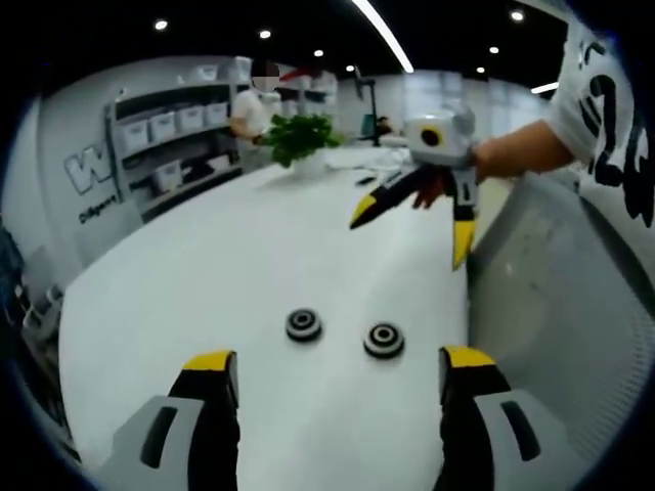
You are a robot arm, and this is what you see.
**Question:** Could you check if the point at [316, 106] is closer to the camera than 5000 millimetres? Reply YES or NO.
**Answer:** YES

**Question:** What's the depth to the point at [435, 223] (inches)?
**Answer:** That's 17.9 inches.

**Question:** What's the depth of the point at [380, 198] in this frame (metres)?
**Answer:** Estimated at 0.240 metres.

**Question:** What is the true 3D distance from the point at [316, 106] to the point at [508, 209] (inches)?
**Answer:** approx 174.0 inches

